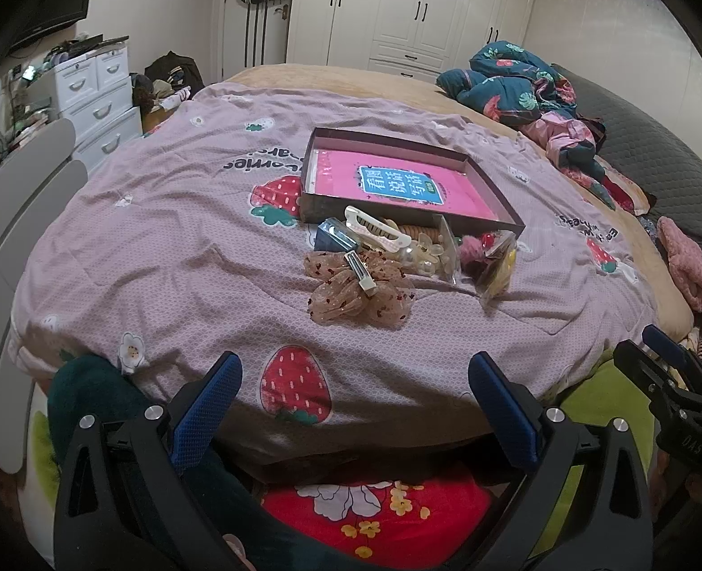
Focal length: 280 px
How far is the white hair clip at (376, 230) from where the picture was taken? Use centimeters.
28.5
How far does the camera sit from the sheer dotted bow at (353, 295)? Use centimeters.
21.9
what depth is the surface at (361, 66) at
Use centimeters.
206.2
distance from camera to the surface at (431, 383)? Use centimeters.
20.4
The surface at (350, 340) vs the surface at (192, 249), which is nearer the lens?
surface at (350, 340)
